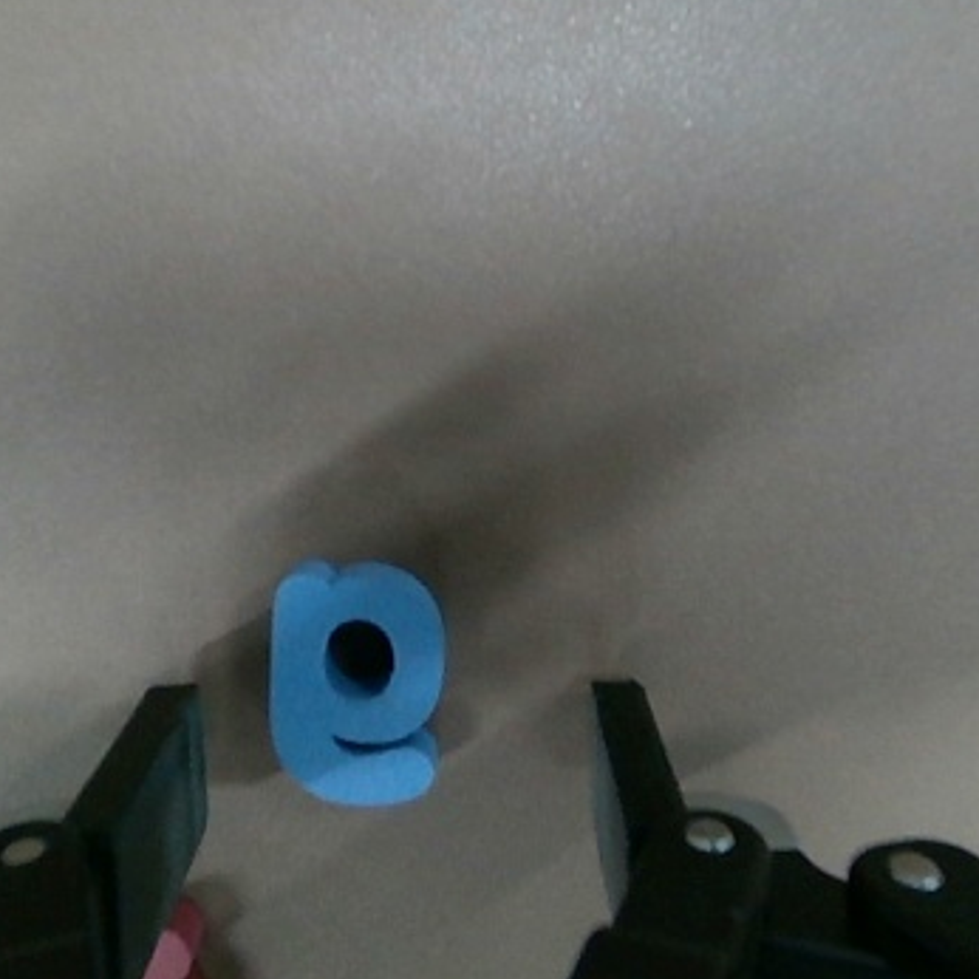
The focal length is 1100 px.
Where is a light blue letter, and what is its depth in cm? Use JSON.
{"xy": [357, 680], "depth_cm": 15.4}
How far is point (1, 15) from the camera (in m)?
0.143
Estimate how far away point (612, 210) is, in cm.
14.6
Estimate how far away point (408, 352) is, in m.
0.149
